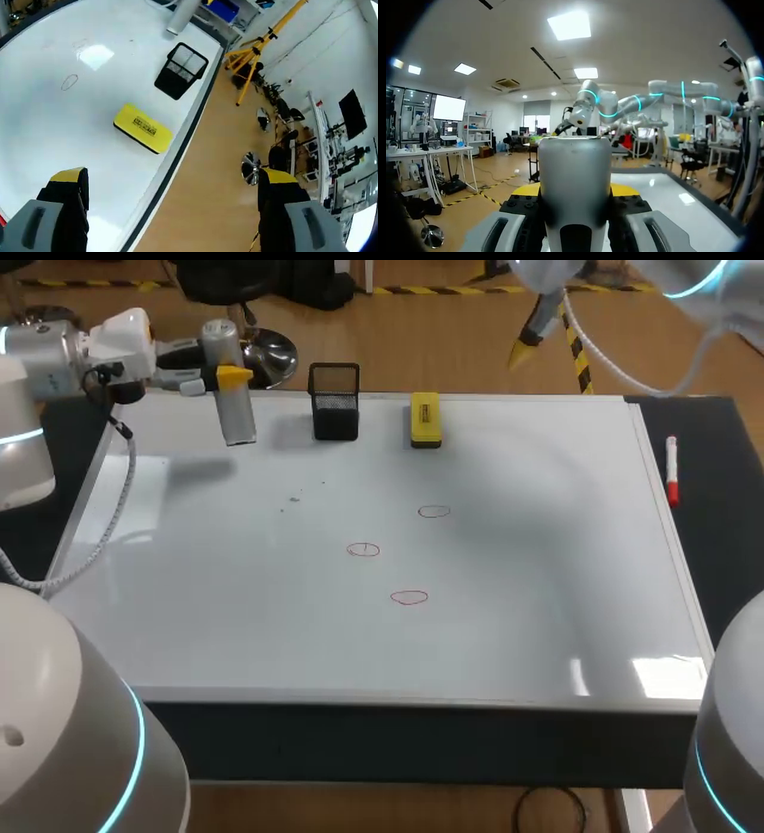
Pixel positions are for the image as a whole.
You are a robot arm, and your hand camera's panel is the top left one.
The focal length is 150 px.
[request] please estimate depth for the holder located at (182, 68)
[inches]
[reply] 11.2 in.
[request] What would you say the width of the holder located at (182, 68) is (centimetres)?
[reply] 7.0 cm.
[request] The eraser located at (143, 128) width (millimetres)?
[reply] 50 mm.
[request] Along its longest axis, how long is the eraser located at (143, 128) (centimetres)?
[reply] 11.1 cm.
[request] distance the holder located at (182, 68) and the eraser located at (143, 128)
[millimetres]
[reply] 134 mm.
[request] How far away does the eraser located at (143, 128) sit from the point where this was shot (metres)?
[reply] 0.269 m.
